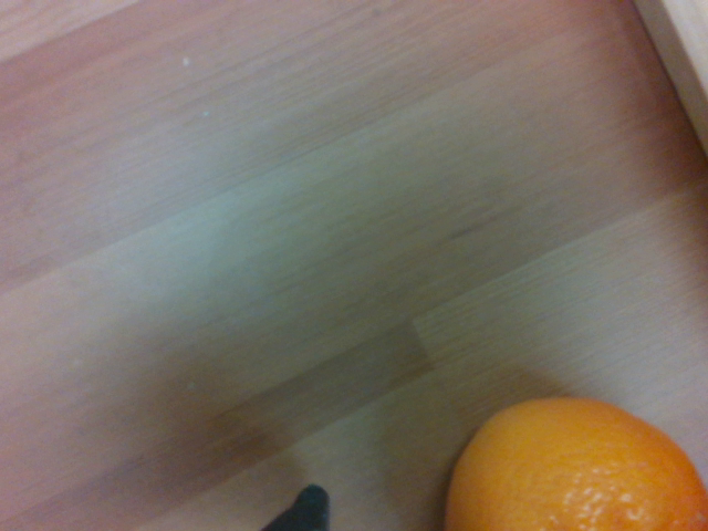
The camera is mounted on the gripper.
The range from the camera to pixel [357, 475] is 16.1cm.
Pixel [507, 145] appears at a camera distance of 16.1cm.
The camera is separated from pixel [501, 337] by 16.4cm.
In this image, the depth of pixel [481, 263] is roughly 16.2cm.
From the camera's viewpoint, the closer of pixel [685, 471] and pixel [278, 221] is pixel [685, 471].
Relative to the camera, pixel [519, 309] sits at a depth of 16.4cm.
